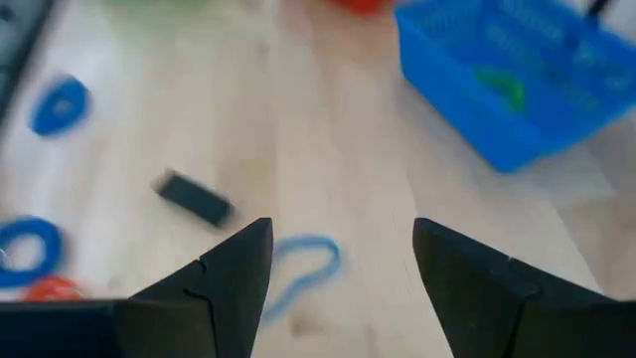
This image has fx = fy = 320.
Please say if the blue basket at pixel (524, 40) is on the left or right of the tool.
right
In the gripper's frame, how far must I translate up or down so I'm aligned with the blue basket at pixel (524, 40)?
6.8 cm up
